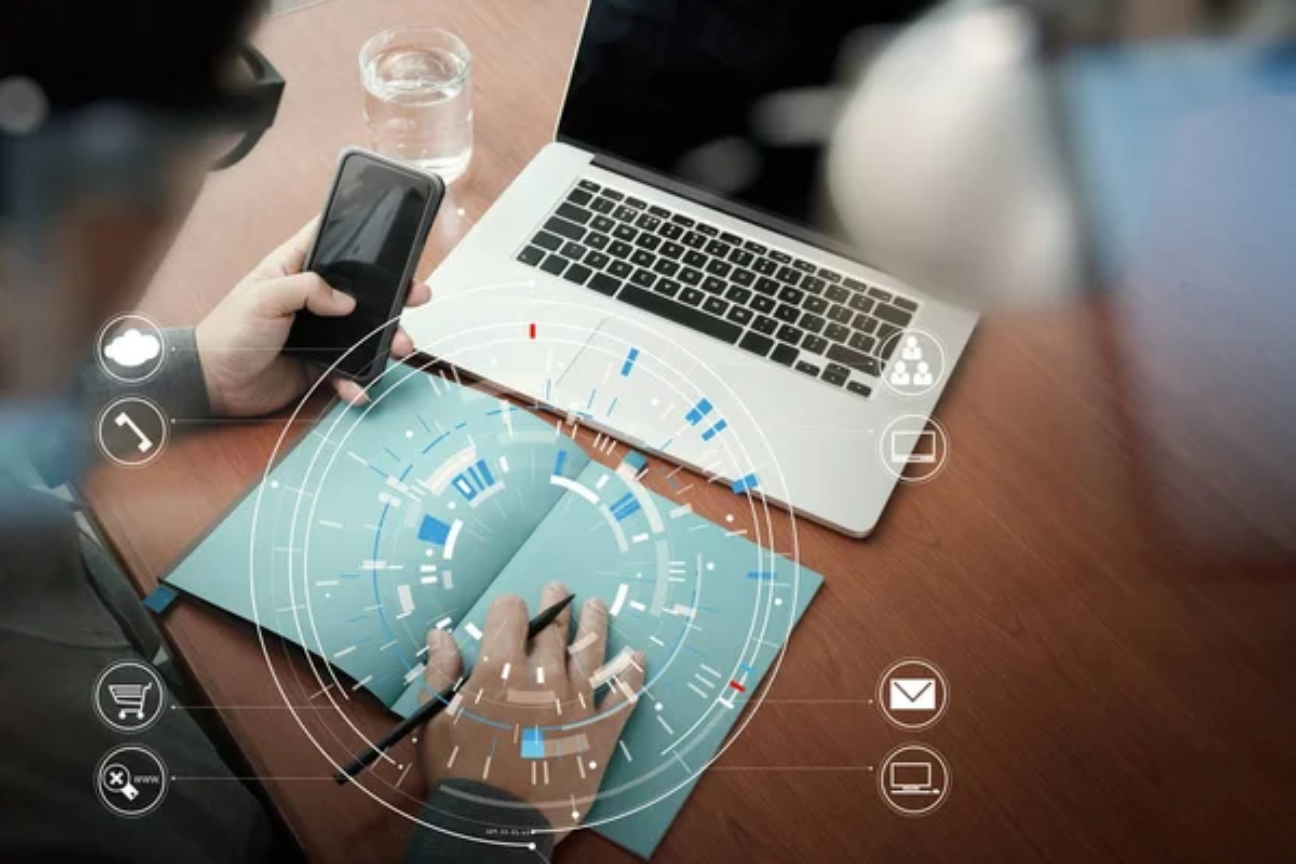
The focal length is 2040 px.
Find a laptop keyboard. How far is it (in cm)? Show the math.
Pixel: (722, 284)
Edge pixels: (545, 223), (895, 344)
Span in pixels = √((895 − 545)² + (344 − 223)²) = 370 px
Real span ≈ 25.0 cm
Distance from the camera = focal length × real span / span in pixels = 2040 × 25.0 / 370 = 137.8 cm
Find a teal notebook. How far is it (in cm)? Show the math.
Pixel: (504, 532)
Edge pixels: (251, 493), (770, 662)
Span in pixels = √((770 − 251)² + (662 − 493)²) = 546 px
Real span ≈ 33.9 cm
Distance from the camera = focal length × real span / span in pixels = 2040 × 33.9 / 546 = 126.7 cm
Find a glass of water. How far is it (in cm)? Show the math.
Pixel: (420, 98)
Edge pixels: (400, 29), (443, 180)
Span in pixels = √((443 − 400)² + (180 − 29)²) = 157 px
Real span ≈ 11.5 cm
Distance from the camera = focal length × real span / span in pixels = 2040 × 11.5 / 157 = 149.4 cm
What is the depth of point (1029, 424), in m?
1.333
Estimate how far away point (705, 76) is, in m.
1.413
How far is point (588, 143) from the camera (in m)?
1.465
